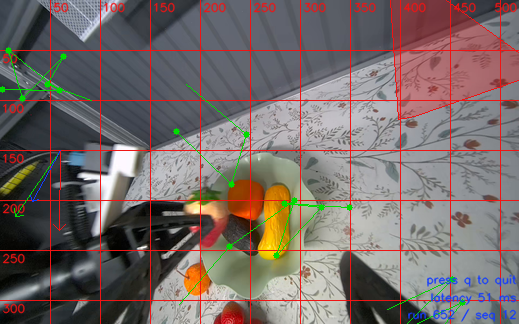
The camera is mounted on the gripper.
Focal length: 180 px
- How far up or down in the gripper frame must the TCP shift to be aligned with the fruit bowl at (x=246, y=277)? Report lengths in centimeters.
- down: 19.6cm
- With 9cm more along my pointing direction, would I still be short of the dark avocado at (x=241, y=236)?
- yes
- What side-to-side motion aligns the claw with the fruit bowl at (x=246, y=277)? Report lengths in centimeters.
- left: 0.3cm
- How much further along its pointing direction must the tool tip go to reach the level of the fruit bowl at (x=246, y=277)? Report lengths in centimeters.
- roughly 11.2cm
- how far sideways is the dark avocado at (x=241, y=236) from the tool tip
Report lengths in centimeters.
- left: 1.3cm
